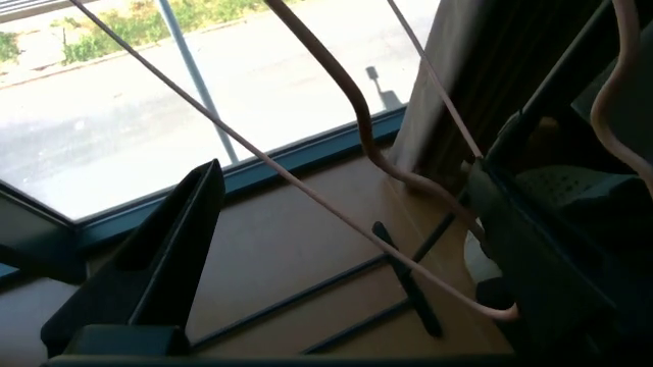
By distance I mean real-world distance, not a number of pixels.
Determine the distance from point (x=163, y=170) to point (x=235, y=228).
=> 37.5 centimeters
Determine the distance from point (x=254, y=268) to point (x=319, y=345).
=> 33.7 centimeters
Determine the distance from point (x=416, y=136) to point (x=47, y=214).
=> 126.2 centimeters
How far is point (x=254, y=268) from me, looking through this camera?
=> 116.8 centimeters
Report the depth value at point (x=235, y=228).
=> 124.6 centimeters
